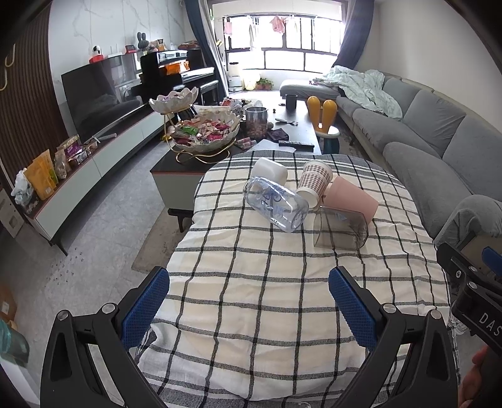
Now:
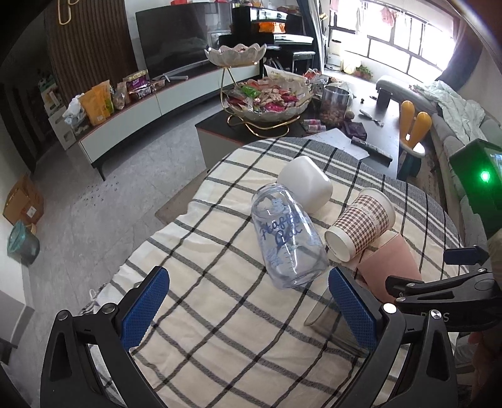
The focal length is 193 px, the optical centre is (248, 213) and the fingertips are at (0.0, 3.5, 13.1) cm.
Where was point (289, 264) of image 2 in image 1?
[284, 220]
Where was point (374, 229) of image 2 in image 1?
[324, 183]
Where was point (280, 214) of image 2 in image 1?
[268, 189]
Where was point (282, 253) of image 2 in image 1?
[276, 216]
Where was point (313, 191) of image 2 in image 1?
[276, 176]
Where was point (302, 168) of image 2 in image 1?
[264, 165]
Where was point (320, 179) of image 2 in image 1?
[278, 167]
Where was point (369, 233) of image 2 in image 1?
[321, 184]
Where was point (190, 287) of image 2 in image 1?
[231, 262]
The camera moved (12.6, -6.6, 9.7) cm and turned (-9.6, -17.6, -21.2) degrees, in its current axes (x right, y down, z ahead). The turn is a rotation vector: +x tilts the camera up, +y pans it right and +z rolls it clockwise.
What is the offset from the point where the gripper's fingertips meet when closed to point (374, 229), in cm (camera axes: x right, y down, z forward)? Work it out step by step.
Same point in image 1: (324, 183)
Lens distortion: too large to triangulate
Depth by eye ≈ 21.0 cm
Right of the camera ≈ 16.1 cm
Down from the camera ≈ 2.1 cm
Offset = (right, down, depth) − fingertips = (16.1, 2.1, 21.0) − (0.0, 3.5, 13.1) = (16.1, -1.4, 7.9) cm
Between the fingers? no
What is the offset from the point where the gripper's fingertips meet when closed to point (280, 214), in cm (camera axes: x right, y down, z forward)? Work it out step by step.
Same point in image 1: (268, 189)
Lens distortion: small
With the camera's turn undone = (268, 189) rotated by (9.6, 17.6, 21.2) degrees = (348, 174)
Shift in x = 348 − 280 = 68 px
Pixels from centre = 348 − 248 = 100 px
Depth = (focal length × move right − pixels from centre × move ahead) / shift = (193 × 12.6 − 100 × 9.7) / 68 = (2431.8 − 970) / 68 = 1461.8 / 68 = 21.5 cm
Right of the camera = (x − centre x) × depth / focal length = (280 − 248) × 21.5 / 193 = 3.6 cm
Down from the camera = (y − centre y) × depth / focal length = (214 − 213) × 21.5 / 193 = 0.1 cm
Offset = (right, down, depth) − fingertips = (3.6, 0.1, 21.5) − (0.0, 3.5, 13.1) = (3.6, -3.4, 8.4) cm
Between the fingers? no
